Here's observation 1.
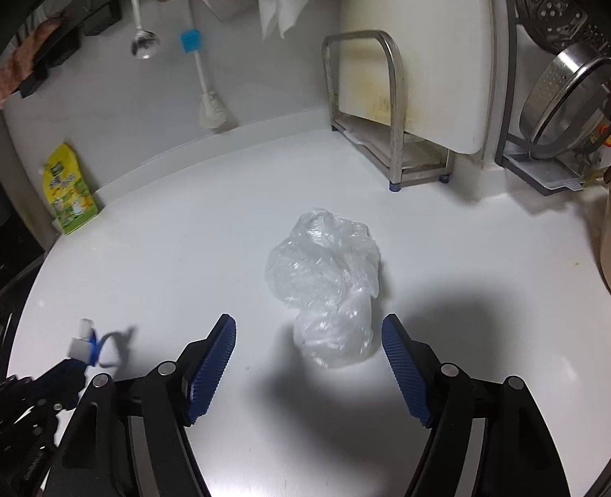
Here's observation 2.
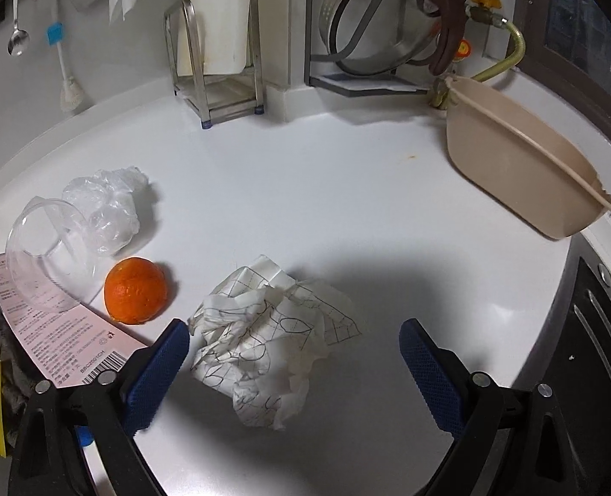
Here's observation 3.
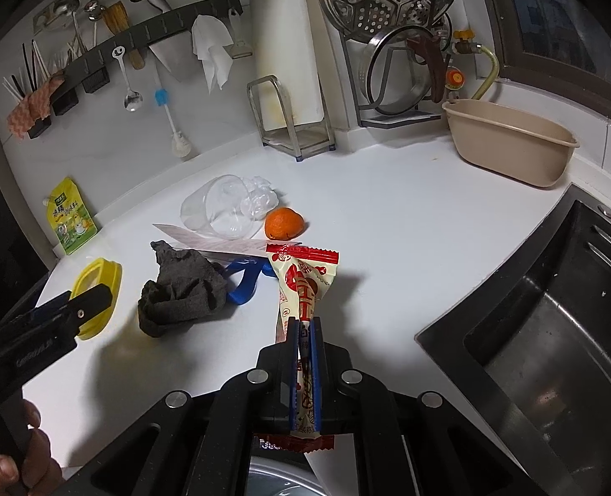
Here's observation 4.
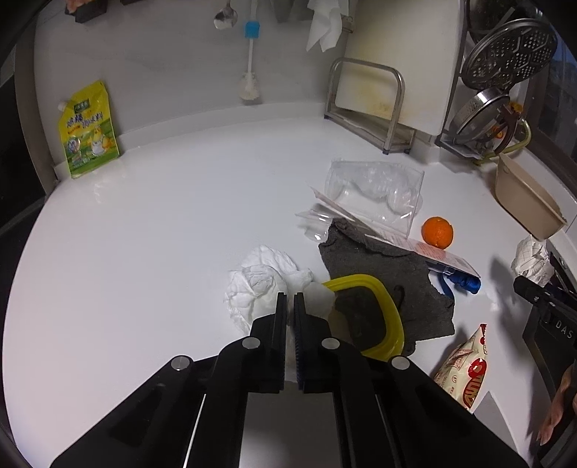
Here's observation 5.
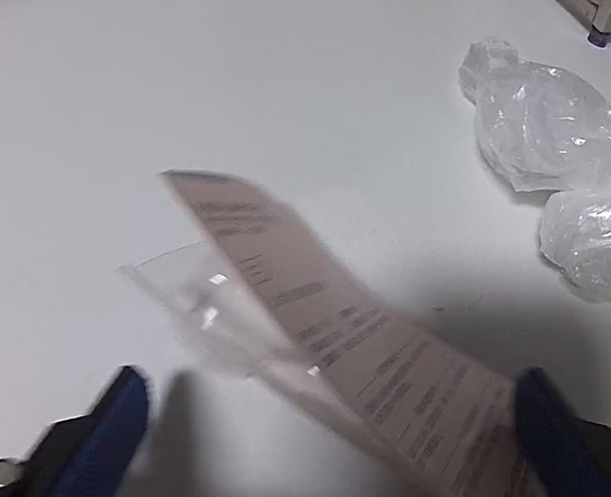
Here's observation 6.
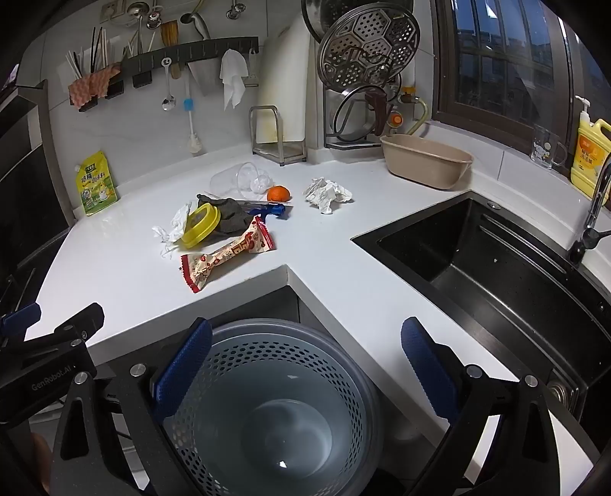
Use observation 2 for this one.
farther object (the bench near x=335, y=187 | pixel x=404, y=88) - pixel x=404, y=88
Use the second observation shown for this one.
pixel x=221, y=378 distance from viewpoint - 91 millimetres
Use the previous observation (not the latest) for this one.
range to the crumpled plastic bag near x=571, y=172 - 138 millimetres
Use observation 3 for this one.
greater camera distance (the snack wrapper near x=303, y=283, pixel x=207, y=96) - pixel x=207, y=96
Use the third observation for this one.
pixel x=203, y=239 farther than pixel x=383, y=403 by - 211 millimetres
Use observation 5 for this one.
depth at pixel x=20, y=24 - 254 millimetres
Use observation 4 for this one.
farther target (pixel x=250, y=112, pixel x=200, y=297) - pixel x=250, y=112
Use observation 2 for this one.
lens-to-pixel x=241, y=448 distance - 92 millimetres
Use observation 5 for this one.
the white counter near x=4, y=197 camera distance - 172 millimetres
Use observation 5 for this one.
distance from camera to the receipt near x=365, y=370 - 116 millimetres
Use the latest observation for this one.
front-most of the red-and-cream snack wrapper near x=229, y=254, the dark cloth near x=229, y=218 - the red-and-cream snack wrapper
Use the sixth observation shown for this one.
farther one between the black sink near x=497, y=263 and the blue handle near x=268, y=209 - the black sink
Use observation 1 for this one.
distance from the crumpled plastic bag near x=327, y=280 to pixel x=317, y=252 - 18 millimetres
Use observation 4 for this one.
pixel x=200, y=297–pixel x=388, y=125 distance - 461 millimetres
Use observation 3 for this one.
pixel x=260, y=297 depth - 211 millimetres
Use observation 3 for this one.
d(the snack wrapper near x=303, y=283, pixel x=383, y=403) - 87 millimetres
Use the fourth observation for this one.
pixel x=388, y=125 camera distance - 402 millimetres
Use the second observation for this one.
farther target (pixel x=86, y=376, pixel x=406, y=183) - pixel x=406, y=183
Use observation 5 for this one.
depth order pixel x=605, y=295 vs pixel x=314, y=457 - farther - pixel x=605, y=295
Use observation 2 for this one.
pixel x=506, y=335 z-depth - 131 millimetres
